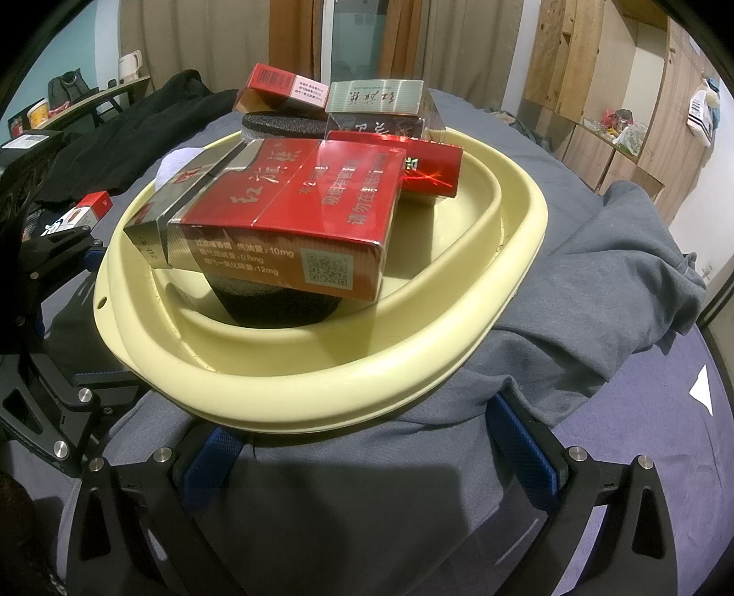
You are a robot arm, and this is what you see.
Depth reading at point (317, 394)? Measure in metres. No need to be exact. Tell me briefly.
The depth is 0.07 meters.
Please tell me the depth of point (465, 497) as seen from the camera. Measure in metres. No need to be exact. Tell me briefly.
It's about 0.09 meters away.
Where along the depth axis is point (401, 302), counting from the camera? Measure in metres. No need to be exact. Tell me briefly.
Close to 0.10 meters.
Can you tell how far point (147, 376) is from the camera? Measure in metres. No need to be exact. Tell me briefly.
0.07 meters or so.
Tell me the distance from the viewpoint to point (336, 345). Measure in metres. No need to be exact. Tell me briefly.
Approximately 0.10 meters.
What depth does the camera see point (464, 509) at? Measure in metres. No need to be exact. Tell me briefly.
0.09 meters or so.
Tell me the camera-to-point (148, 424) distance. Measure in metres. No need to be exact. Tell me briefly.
Approximately 0.09 meters.
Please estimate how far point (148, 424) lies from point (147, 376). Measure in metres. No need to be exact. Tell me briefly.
Straight line: 0.04 meters.
